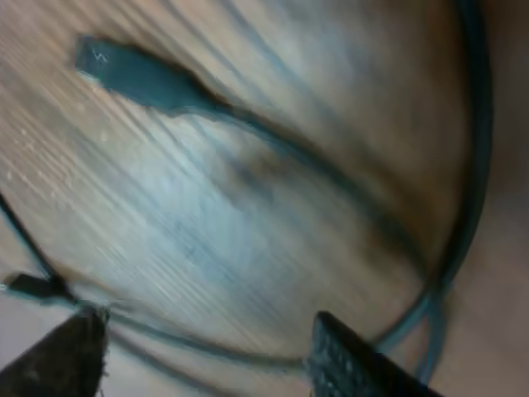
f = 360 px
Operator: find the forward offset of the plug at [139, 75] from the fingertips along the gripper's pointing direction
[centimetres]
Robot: Around 4.6cm forward.
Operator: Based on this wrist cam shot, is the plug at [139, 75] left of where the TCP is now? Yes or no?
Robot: yes
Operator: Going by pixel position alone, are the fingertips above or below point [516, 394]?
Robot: The fingertips appear above point [516, 394] in the photo.
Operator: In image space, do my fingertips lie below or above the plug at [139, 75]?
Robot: In the picture, the fingertips are below the plug at [139, 75].
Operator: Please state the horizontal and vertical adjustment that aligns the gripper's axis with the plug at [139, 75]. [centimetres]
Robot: Move the gripper 2.3cm left and 5.9cm up.
